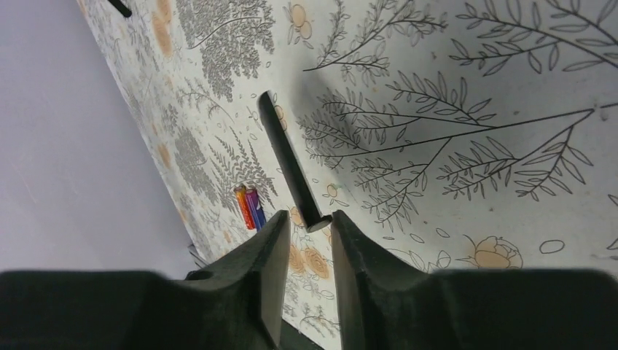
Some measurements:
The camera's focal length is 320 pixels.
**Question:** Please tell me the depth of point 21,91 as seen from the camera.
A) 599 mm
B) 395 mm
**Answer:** A

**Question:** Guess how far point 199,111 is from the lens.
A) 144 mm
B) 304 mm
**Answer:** B

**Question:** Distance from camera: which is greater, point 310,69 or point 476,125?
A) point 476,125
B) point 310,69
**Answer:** B

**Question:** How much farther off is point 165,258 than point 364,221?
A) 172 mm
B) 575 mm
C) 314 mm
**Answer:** B

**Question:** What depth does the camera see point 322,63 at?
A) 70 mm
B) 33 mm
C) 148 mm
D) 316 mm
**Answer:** C

